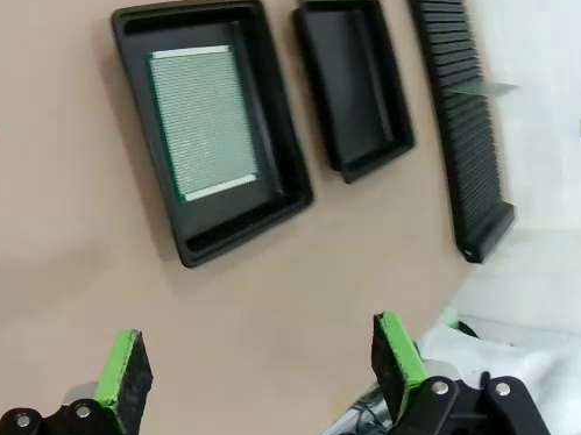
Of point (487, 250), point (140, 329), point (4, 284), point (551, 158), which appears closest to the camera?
point (4, 284)

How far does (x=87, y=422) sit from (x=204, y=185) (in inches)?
9.92

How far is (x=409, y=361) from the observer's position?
0.352ft

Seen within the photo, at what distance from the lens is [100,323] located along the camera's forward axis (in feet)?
0.905

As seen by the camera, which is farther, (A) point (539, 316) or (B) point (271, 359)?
(A) point (539, 316)

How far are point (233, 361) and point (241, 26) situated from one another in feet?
0.965

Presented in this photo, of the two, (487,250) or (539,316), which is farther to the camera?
(539,316)

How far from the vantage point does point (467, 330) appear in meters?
0.911

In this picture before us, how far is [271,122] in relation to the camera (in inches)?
14.22

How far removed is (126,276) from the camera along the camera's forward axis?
289 millimetres

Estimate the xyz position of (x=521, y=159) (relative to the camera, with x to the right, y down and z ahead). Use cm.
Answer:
(98.0, -23.6, 159.7)

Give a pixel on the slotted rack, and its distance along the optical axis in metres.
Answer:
(465, 105), 0.596 metres

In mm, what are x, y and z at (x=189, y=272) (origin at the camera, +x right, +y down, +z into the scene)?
(-80, 44, 324)

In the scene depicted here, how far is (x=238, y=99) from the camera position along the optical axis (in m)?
0.346

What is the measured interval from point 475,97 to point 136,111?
54.9cm

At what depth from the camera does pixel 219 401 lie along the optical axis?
0.350 m

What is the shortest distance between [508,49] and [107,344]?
67.46 inches

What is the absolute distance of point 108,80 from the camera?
270mm
